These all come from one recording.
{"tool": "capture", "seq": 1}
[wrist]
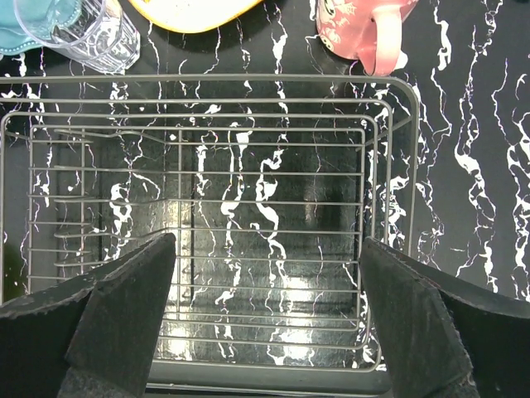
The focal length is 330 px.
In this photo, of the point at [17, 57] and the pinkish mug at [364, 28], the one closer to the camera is the pinkish mug at [364, 28].
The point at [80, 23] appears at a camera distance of 35 centimetres.
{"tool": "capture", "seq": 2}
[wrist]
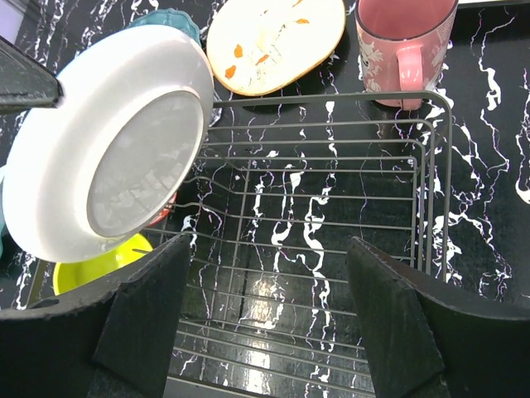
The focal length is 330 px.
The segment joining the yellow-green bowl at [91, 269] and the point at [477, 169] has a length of 44 centimetres.
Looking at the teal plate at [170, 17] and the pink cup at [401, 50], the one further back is the teal plate.
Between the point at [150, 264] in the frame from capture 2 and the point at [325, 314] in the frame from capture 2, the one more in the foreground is the point at [150, 264] in the frame from capture 2.
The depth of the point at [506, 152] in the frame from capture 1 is 34 centimetres.
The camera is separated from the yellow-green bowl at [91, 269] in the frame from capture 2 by 37 centimetres.
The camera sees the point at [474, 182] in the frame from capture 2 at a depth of 34 centimetres.
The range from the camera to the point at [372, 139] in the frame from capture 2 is 38 centimetres.
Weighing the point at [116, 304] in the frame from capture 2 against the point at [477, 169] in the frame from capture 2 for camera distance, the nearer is the point at [116, 304] in the frame from capture 2.
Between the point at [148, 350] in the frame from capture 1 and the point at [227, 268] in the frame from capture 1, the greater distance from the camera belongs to the point at [227, 268] in the frame from capture 1.
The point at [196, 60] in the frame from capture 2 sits 23 centimetres from the camera.
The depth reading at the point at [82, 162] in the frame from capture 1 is 37 centimetres.
